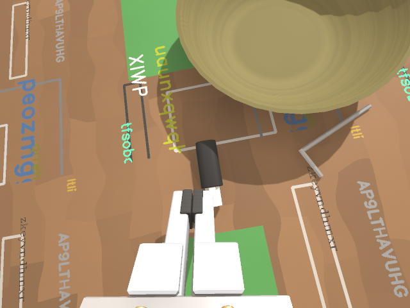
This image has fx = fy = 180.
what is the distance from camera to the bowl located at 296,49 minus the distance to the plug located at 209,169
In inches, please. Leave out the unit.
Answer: 0.9
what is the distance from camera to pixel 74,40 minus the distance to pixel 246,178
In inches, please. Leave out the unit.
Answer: 1.6
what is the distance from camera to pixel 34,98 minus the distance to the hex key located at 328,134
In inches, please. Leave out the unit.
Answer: 1.2
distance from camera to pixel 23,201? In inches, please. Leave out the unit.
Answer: 6.4
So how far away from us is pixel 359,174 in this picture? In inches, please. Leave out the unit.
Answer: 5.8
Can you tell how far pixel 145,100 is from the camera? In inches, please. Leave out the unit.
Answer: 6.8
